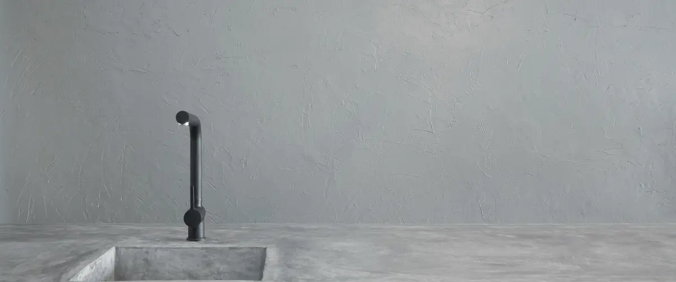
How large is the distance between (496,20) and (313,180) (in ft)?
2.28

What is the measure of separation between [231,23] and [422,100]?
1.91 feet

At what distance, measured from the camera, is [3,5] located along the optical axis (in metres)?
1.41

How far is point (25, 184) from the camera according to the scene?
1432 millimetres

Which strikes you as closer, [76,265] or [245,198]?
[76,265]

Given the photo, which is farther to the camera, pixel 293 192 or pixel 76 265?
pixel 293 192

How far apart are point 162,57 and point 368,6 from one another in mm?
597

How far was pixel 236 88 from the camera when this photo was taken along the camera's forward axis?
144cm

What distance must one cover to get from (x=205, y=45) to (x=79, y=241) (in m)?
0.61

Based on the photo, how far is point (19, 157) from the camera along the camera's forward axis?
4.69 ft

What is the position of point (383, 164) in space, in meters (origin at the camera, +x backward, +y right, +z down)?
(-1.46, 0.13, 0.07)

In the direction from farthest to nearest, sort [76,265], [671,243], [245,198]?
1. [245,198]
2. [671,243]
3. [76,265]

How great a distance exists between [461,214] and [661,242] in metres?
0.49

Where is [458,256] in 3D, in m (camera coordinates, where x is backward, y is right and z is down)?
(-1.06, 0.25, 0.24)

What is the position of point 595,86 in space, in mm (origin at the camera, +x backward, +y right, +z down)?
(-1470, 742, -157)

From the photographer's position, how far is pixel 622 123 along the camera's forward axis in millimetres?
1478

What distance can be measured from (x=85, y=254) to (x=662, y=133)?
5.08ft

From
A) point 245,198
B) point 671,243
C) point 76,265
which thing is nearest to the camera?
point 76,265

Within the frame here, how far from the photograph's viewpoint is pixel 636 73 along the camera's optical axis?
58.0 inches

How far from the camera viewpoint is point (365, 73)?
4.76 feet

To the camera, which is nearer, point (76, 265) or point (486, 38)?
point (76, 265)

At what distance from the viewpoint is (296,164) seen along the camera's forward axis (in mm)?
1455

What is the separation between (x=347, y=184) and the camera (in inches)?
57.5
